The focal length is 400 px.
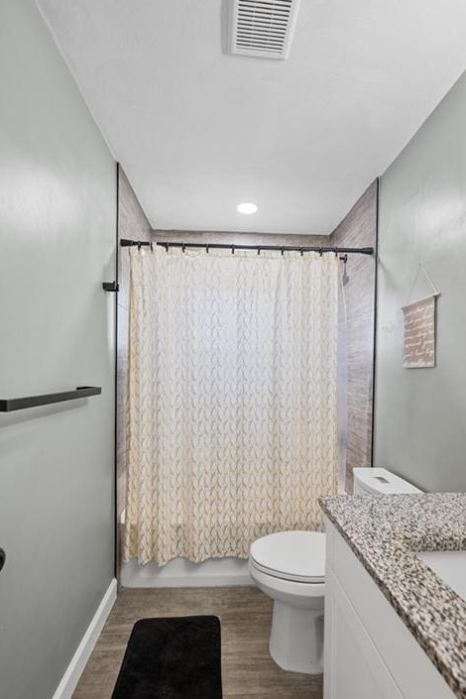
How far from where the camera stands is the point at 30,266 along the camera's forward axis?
1221mm

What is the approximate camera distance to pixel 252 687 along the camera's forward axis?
63.1 inches

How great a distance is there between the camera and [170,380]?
89.6 inches

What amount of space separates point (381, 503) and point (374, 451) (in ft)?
3.92

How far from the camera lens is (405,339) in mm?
1922

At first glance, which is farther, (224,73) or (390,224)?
(390,224)

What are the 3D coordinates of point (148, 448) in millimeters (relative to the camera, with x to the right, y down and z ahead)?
(-479, 562, 2271)

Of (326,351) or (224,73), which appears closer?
(224,73)

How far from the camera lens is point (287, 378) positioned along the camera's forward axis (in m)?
2.34

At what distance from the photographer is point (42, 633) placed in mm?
1294

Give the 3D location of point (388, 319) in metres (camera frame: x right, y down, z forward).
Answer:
(0.83, -0.16, 2.16)

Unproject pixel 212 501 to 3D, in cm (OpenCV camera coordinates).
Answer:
(-12, 88, 232)

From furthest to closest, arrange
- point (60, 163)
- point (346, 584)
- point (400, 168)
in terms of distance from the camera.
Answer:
1. point (400, 168)
2. point (60, 163)
3. point (346, 584)

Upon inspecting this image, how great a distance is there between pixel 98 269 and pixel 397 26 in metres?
1.46

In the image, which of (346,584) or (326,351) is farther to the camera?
(326,351)

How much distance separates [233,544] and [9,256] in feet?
6.45

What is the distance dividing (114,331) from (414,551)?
173cm

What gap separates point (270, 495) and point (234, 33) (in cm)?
216

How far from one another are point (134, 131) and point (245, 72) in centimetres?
63

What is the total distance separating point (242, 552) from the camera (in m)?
2.34

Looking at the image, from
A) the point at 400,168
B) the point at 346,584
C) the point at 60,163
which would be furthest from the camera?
the point at 400,168

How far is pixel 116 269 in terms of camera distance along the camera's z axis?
7.30ft

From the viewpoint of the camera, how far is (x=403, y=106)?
1.67 m
